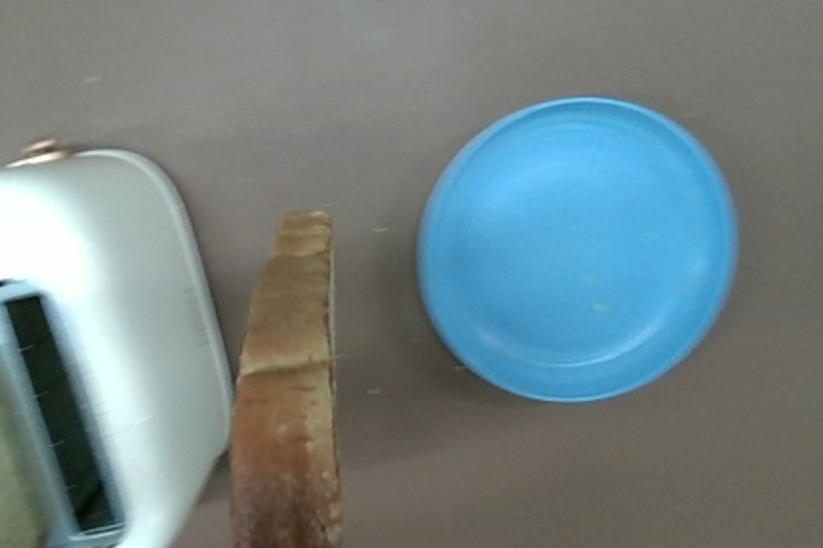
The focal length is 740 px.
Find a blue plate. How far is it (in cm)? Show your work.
Position in the image: (579, 231)
Opposite edges: (419, 249), (736, 249)
Size in the image = 736 - 419 = 317 px
Actual size ~ 20.2 cm
Depth = focal length * actual size / size in the image = 740 * 20.2 / 317 = 47.2 cm
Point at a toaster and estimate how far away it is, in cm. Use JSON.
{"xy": [60, 260], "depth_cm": 34.9}
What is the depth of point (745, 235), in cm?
49.0
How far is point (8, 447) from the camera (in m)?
0.368
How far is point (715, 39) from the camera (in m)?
0.464
